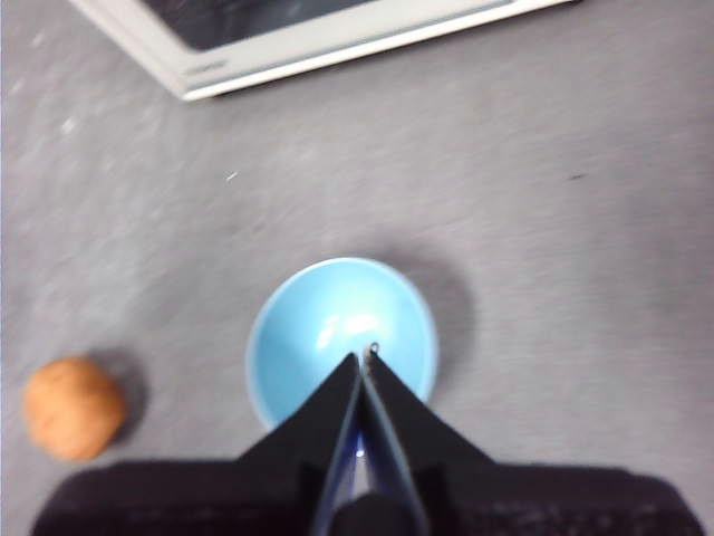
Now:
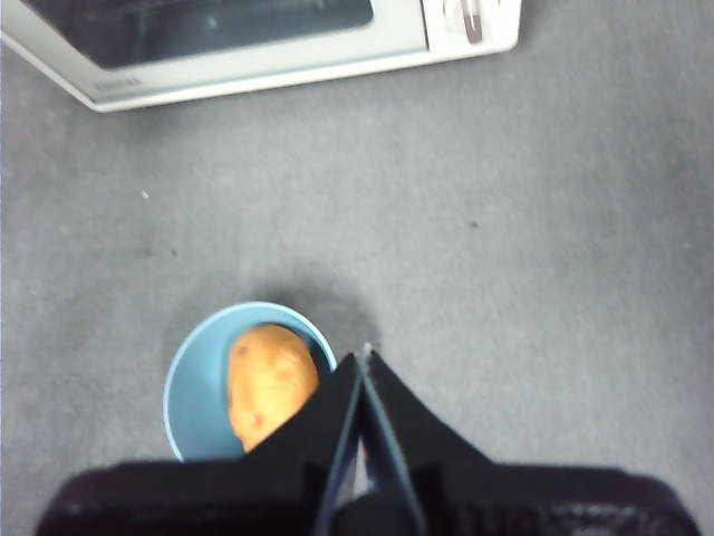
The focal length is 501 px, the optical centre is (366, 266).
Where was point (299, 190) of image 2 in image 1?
[381, 158]
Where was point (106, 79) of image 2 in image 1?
[196, 64]
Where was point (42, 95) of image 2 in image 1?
[140, 95]
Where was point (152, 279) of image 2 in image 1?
[237, 255]
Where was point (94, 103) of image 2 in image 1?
[183, 91]
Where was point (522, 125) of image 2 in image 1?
[626, 70]
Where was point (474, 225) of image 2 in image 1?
[578, 177]
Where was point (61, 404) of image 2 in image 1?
[149, 379]
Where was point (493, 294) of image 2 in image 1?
[603, 249]
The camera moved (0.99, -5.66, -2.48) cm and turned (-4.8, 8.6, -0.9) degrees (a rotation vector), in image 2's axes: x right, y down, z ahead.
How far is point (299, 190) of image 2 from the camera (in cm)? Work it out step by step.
In image 1: (381, 158)
Lens distortion: small
Without the rotation = (381, 158) rotated by (4.8, -8.6, 0.9) degrees = (307, 112)
Shift in y = 112 - 190 = -78 px
Pixels from centre = 112 - 266 = -154 px
Depth = (focal length · move down - pixels from centre · move ahead) / shift = (501 · (-5.66) - (-154) · (-2.48)) / (-78) = (-2835.66 - 381.92) / (-78) = -3217.58 / (-78) = 41.3 cm
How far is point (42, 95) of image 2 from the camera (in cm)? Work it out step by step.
In image 1: (140, 95)
Lens distortion: small
Without the rotation = (140, 95) rotated by (4.8, -8.6, 0.9) degrees = (35, 24)
Shift in y = 24 - 95 = -71 px
Pixels from centre = 24 - 266 = -242 px
Depth = (focal length · move down - pixels from centre · move ahead) / shift = (501 · (-5.66) - (-242) · (-2.48)) / (-71) = (-2835.66 - 600.16) / (-71) = -3435.82 / (-71) = 48.4 cm
